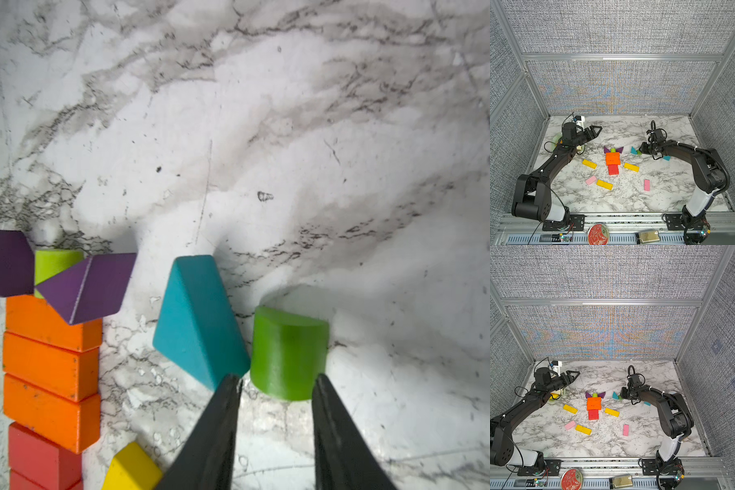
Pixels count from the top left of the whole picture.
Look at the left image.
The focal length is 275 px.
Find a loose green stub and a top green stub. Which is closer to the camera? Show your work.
Loose green stub: pixel (288, 352), depth ≈ 11.5 cm
Top green stub: pixel (55, 263), depth ≈ 18.5 cm
Comparison: 11.5 < 18.5
Closer: loose green stub
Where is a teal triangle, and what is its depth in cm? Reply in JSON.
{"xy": [197, 317], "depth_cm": 12.0}
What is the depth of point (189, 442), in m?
0.07
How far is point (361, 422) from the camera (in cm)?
11.8
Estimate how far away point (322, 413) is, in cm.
7.7
